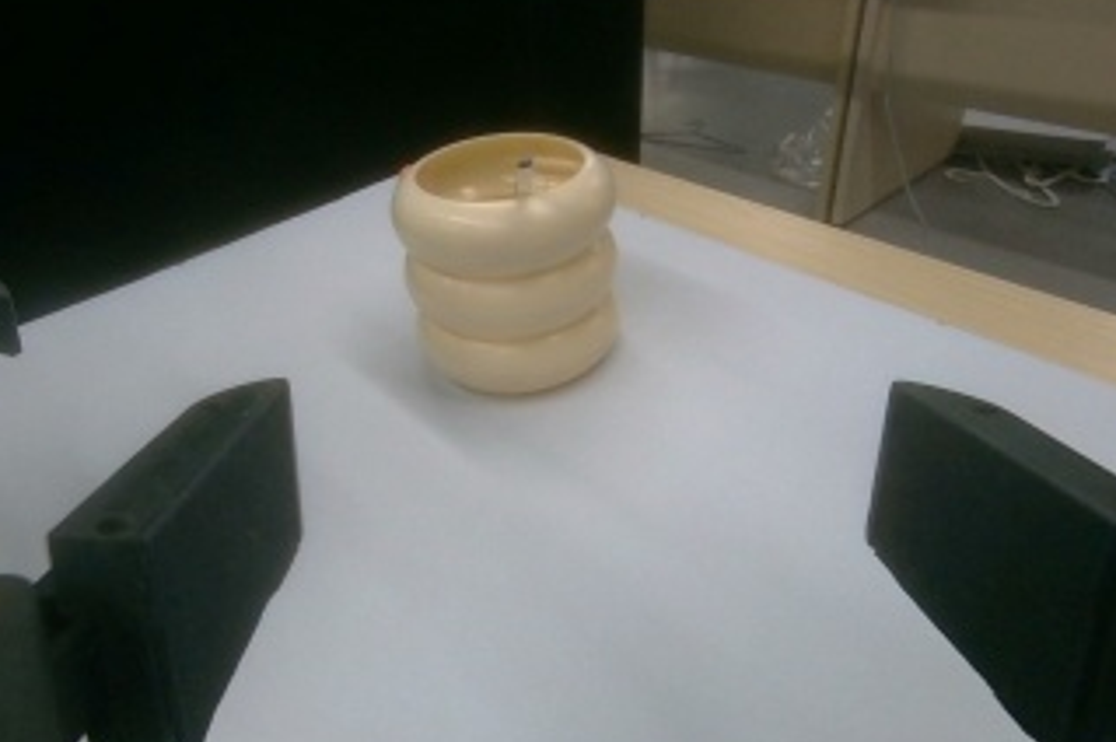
(1) How wide does the hand have to open to take the holder (cm)? Answer in JSON.
Solution: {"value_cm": 9.5}
(2) So how far away from us is the holder in this picture (cm)? Answer in JSON.
Solution: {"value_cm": 32.2}
